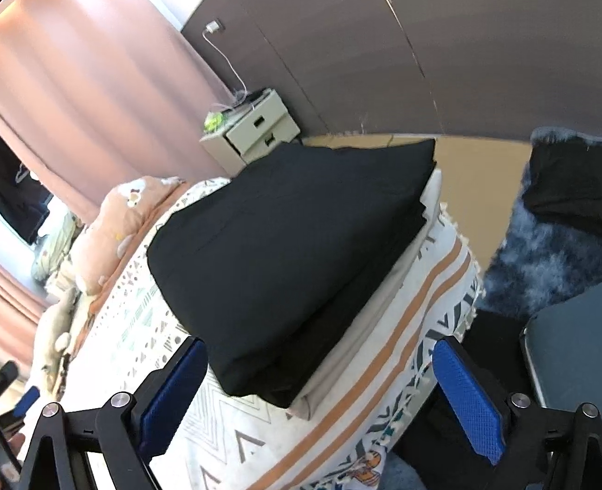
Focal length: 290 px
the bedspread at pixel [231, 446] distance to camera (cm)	27.1
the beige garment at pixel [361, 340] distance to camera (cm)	28.1
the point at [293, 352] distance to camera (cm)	20.6
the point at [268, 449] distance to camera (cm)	25.6
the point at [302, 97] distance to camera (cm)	140.6
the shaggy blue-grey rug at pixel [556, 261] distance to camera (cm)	51.3
